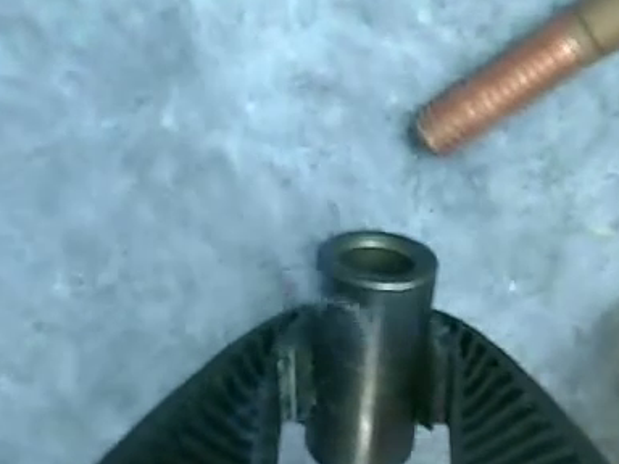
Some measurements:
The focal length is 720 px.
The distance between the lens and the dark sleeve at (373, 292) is 11 cm.
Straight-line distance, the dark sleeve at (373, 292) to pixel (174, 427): 3 cm.
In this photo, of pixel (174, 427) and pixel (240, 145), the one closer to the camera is pixel (174, 427).
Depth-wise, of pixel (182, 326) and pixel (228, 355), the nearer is pixel (228, 355).
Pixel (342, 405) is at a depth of 11 cm.
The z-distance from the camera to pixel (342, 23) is 11 cm.
